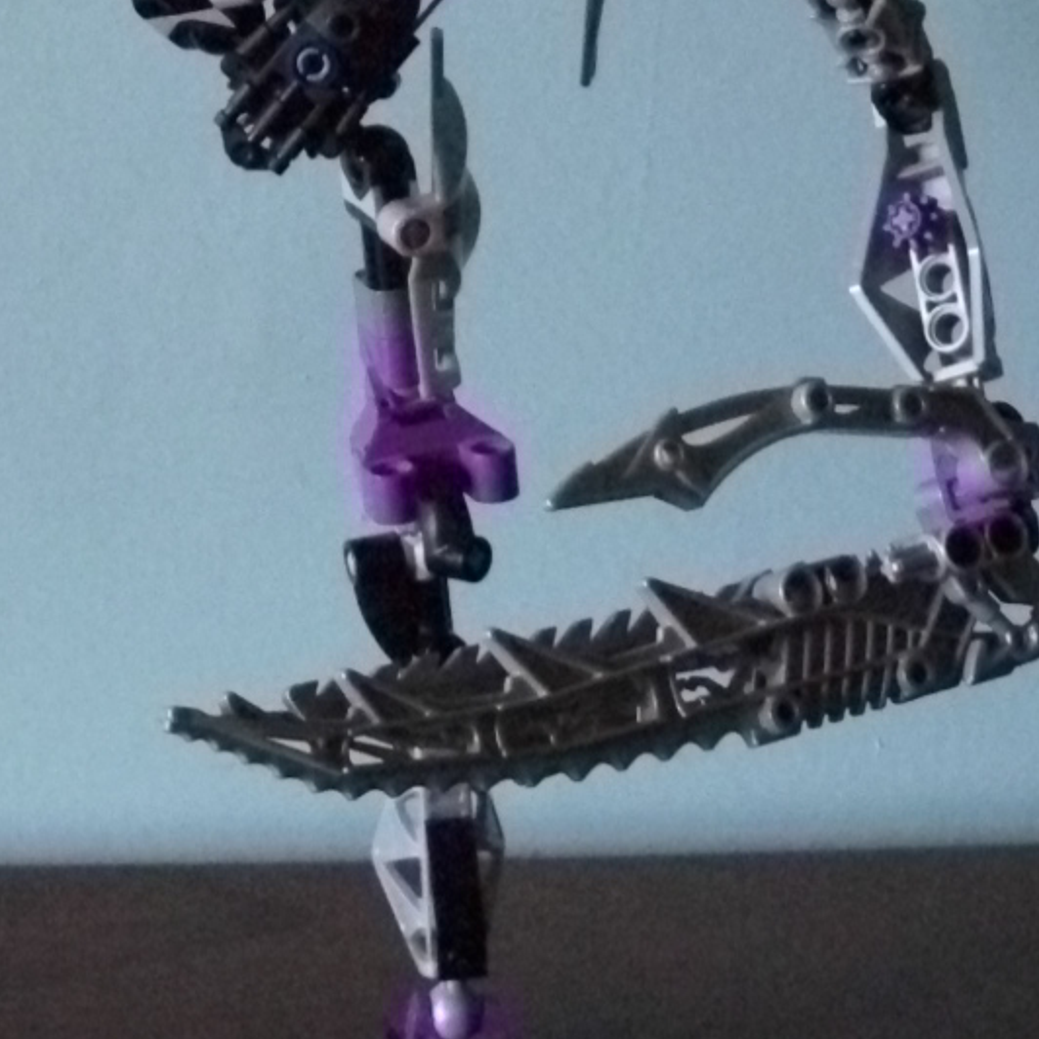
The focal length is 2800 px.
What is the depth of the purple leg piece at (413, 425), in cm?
40.5
